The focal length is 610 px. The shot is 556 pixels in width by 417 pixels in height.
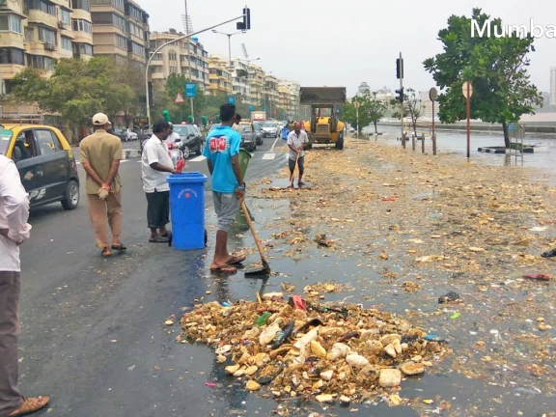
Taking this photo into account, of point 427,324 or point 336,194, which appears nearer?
point 427,324

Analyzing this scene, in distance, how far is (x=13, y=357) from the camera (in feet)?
12.5

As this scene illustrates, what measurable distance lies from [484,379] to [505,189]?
10.6 m

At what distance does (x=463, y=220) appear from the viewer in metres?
10.1

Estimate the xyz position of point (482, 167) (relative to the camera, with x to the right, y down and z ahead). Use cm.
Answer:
(680, -137, 1998)

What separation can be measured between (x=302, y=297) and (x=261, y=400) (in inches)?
86.6

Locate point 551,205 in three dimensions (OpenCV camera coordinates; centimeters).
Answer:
(519, -6, 1131)

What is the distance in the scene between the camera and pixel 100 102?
51.1 meters

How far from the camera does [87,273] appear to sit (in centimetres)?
742

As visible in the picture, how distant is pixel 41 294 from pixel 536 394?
4970 millimetres

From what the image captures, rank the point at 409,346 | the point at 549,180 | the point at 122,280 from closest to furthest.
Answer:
the point at 409,346
the point at 122,280
the point at 549,180

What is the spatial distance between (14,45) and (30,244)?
5260 cm

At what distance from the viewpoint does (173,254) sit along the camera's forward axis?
8.32 meters

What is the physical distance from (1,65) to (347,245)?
55.6m

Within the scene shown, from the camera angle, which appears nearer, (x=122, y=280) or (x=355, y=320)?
(x=355, y=320)

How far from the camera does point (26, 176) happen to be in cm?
1109

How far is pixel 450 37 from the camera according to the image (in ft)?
97.8

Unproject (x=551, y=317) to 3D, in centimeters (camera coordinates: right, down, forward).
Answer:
(241, 96, 526)

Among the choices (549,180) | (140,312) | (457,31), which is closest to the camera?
(140,312)

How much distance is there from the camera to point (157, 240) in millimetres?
9050

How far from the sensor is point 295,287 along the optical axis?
21.4ft

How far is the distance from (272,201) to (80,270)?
628 centimetres

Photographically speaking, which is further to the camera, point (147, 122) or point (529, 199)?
point (147, 122)
